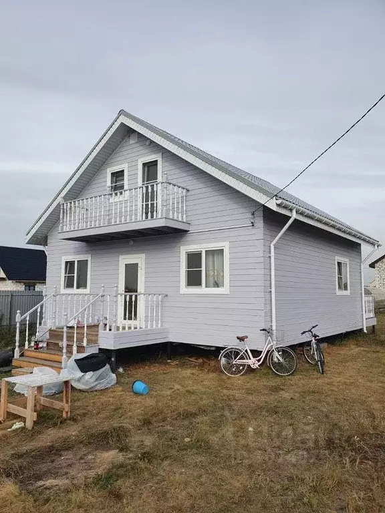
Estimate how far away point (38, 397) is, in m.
6.066
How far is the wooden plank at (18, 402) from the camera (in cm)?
610.5
